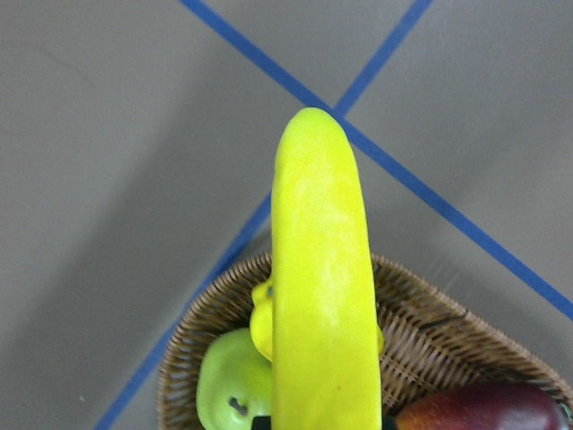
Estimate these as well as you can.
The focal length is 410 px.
The spot at (x=98, y=216) closer than 200 millimetres to the lens? True or false? False.
How far from the camera would you say the spot at (x=218, y=400) is (millimetres)? Digits only. 262
How far away from the viewer does the spot at (x=376, y=398) sit (millimetres)? Digits only. 125
Distance between the spot at (x=216, y=322) and the spot at (x=500, y=331) please
[millimetres] Digits only. 214
What depth does the camera see the spot at (x=27, y=207) at (millimetres)? Digits only. 322
What's the distance to the spot at (x=189, y=64) from the camera position (millimetres)? Digits only. 305
distance the spot at (x=27, y=207) and the spot at (x=218, y=400)
[millimetres] Digits only. 210
